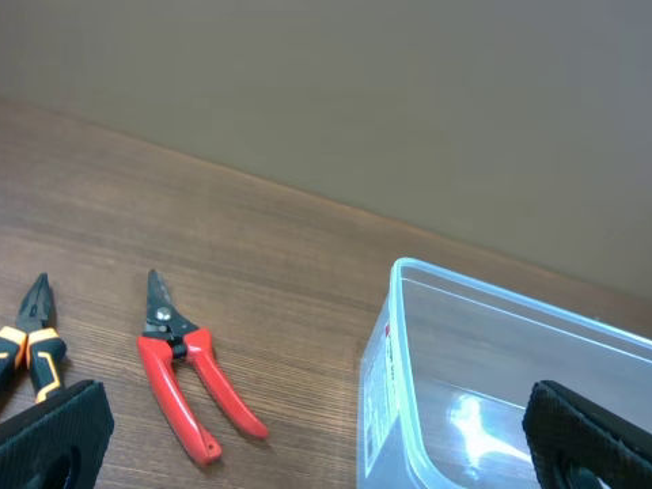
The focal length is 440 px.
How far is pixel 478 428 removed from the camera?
34.9 cm

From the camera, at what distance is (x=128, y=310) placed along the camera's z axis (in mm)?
334

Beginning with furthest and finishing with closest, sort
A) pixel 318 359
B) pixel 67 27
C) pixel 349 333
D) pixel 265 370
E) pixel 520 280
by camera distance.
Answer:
pixel 520 280
pixel 67 27
pixel 349 333
pixel 318 359
pixel 265 370

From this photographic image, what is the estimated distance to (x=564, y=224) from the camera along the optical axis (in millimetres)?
650

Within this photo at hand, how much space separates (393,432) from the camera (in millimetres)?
215

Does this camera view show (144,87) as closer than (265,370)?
No

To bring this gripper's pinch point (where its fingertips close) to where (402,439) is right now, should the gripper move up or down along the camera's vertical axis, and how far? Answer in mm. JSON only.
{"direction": "down", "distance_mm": 55}

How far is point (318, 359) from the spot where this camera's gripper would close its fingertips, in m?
0.268

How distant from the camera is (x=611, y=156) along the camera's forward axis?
59.6cm

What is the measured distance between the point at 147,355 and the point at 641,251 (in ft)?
2.334

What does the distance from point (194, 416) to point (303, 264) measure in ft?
0.764

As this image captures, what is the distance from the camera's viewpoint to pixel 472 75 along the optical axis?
55.0cm

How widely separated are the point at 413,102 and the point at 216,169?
27.6cm

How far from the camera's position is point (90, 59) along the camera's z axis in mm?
555

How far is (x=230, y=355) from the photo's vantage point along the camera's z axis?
32.9 cm

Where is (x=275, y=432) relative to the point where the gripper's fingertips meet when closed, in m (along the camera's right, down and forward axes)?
(-0.031, 0.089, 0.191)

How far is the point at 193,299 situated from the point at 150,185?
20.0 centimetres

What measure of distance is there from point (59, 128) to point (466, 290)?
0.527 meters

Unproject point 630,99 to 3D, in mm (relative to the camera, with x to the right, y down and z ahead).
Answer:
(387, -184, 558)

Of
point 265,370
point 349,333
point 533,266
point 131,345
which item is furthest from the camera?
point 533,266

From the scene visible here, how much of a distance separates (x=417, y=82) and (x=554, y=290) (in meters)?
0.349

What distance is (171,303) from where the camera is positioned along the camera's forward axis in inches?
13.98

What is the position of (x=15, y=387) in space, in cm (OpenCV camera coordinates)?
(-18.1, 8.4, 25.3)

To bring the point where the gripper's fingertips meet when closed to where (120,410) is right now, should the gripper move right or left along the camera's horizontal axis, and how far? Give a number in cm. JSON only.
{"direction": "left", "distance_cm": 12.2}

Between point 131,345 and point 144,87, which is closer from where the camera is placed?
point 131,345

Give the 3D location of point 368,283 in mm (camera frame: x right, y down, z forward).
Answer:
(46, 42, 481)

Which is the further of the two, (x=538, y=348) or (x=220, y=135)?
(x=220, y=135)
